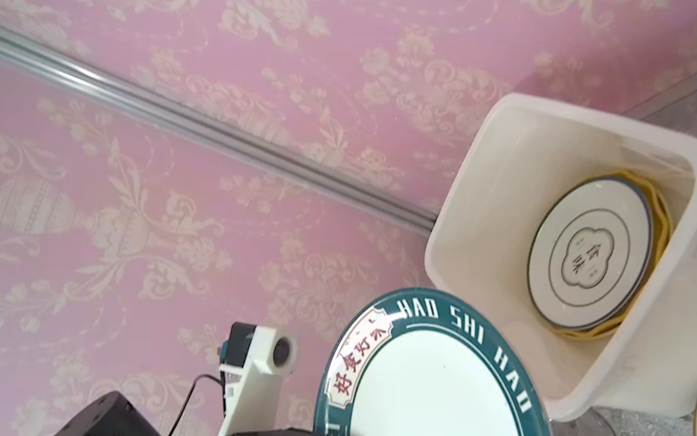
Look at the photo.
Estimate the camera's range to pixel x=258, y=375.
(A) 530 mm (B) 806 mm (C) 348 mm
(C)
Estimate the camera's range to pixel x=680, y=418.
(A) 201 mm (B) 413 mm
(B)
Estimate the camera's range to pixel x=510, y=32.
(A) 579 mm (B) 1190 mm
(A)
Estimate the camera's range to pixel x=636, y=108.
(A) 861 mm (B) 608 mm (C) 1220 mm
(B)
